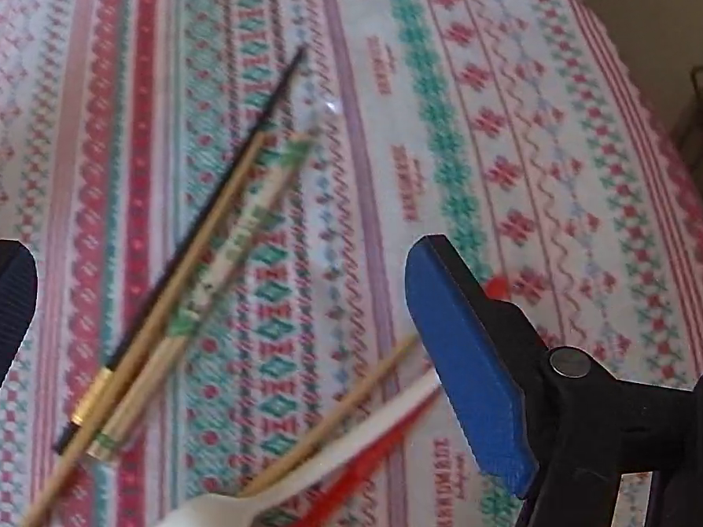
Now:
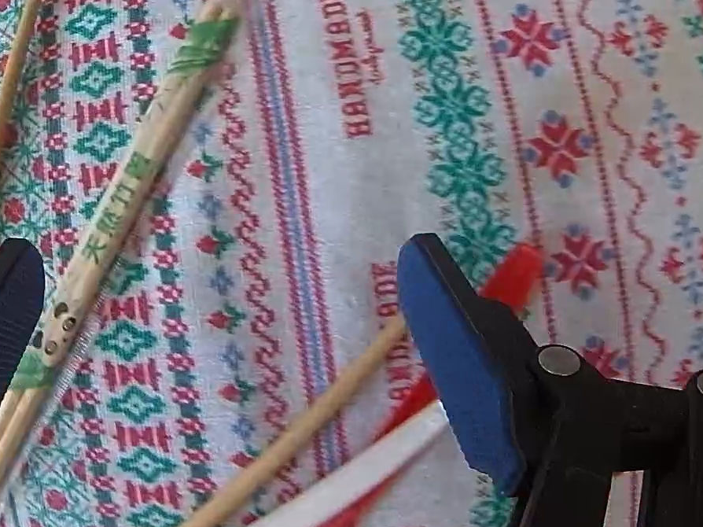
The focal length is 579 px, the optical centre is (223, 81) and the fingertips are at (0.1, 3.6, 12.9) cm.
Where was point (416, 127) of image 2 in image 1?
[440, 216]
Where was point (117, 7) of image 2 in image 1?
[283, 151]
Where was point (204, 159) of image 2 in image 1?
[327, 230]
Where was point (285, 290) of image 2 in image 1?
[369, 299]
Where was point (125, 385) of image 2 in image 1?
[271, 355]
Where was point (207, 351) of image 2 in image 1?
[323, 331]
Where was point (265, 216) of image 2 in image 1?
[359, 260]
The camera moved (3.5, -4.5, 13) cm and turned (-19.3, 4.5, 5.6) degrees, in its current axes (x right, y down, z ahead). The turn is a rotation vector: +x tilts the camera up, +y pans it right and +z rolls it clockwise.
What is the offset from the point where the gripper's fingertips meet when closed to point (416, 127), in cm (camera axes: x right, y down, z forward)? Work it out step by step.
Same point in image 1: (440, 216)
Lens distortion: too large to triangulate
Depth ≈ 13.7 cm
Right of the camera ≈ 4.8 cm
Down from the camera ≈ 1.1 cm
Offset = (right, down, depth) - fingertips = (4.8, 1.1, 13.7) - (0.1, 3.6, 12.9) = (4.7, -2.5, 0.8) cm
Is that point where the fingertips would close? no
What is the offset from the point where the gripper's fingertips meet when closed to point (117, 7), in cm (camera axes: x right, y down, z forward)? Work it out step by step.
Same point in image 1: (283, 151)
Lens distortion: small
With the camera's turn undone = (283, 151) rotated by (19.3, -4.5, -5.6) degrees = (235, -50)
Disparity in x = 235 - 117 = 118 px
Pixels from centre = 235 - 223 = 12 px
Depth = (focal length × move right - pixels from centre × move ahead) / disparity = (579 × 3.5 - 12 × 13) / 118 = (2026.5 - 156) / 118 = 1870.5 / 118 = 15.9 cm
Right of the camera = (x - centre x) × depth / focal length = (117 - 223) × 15.9 / 579 = -2.9 cm
Down from the camera = (y - centre y) × depth / focal length = (7 - 81) × 15.9 / 579 = -2.0 cm
Offset = (right, down, depth) - fingertips = (-2.9, -2.0, 15.9) - (0.1, 3.6, 12.9) = (-3.0, -5.6, 3.0) cm
Is that point where the fingertips would close? no
